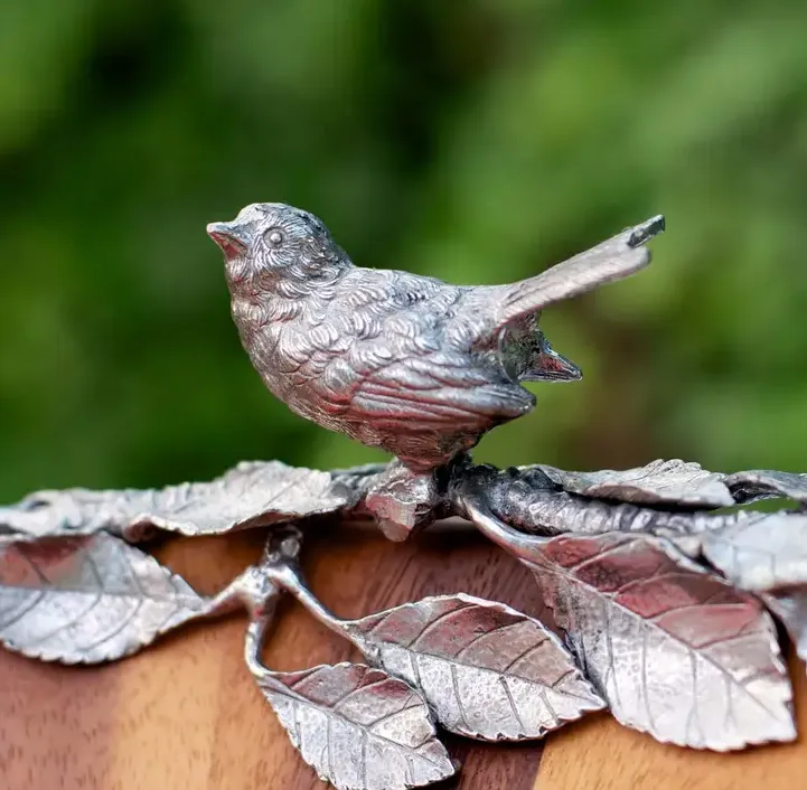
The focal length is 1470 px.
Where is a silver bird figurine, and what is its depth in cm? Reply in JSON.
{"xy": [399, 335], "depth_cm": 16.9}
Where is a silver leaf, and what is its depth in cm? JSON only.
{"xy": [662, 636], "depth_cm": 16.0}
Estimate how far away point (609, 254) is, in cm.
16.0
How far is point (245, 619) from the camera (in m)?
0.191
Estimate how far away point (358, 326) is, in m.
0.172
